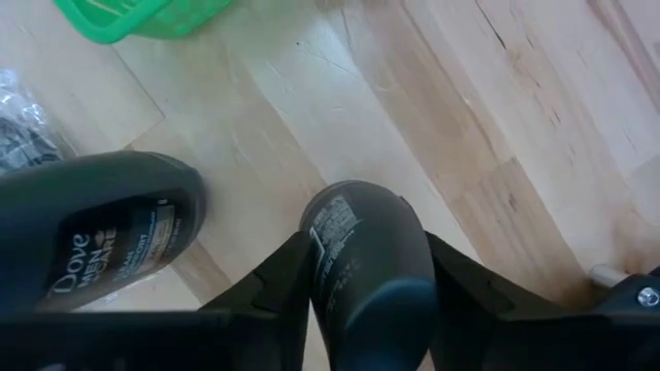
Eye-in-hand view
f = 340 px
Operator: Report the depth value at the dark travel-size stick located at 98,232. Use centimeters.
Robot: 8.2 cm
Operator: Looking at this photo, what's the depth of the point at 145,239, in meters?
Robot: 0.097 m
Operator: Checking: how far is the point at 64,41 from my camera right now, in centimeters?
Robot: 14.8 cm
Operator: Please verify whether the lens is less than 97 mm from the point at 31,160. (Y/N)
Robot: N
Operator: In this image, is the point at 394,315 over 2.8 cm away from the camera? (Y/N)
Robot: Y
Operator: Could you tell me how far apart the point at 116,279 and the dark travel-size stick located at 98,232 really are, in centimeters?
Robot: 1.8 cm
